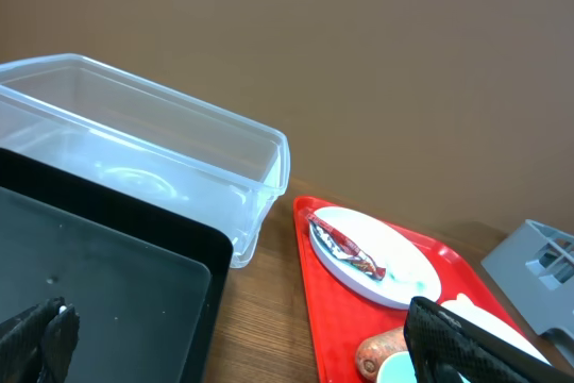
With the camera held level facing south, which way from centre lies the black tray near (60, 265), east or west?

east

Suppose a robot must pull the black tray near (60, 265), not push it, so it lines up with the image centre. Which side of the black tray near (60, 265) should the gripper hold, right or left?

right

